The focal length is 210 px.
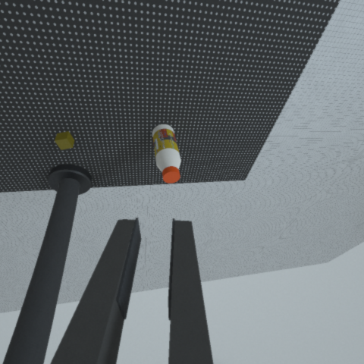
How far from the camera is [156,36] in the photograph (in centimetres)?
31.3

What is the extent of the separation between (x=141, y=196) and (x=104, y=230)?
2.276 feet

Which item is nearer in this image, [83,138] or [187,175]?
[83,138]

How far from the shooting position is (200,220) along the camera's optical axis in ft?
8.132

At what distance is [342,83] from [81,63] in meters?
1.697

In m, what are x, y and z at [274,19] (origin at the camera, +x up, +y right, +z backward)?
(0.248, 0.140, -0.323)

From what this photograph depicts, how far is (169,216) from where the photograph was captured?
90.28 inches

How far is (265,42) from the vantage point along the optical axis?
1.133ft

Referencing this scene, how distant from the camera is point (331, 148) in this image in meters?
1.897

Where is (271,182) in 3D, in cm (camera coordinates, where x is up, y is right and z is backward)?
(-1.5, 90.5, -214.9)

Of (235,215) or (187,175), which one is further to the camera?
(235,215)

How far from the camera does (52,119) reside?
381mm

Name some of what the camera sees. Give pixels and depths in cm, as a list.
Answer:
- bottle (167, 152): 37.4 cm
- block (64, 140): 39.2 cm

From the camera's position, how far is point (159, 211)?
2191 mm

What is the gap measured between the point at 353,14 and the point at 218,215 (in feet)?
6.262

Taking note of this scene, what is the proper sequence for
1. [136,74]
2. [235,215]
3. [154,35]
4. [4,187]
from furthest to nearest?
[235,215]
[4,187]
[136,74]
[154,35]

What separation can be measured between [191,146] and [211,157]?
6.6cm

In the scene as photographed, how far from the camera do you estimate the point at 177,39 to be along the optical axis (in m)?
0.321
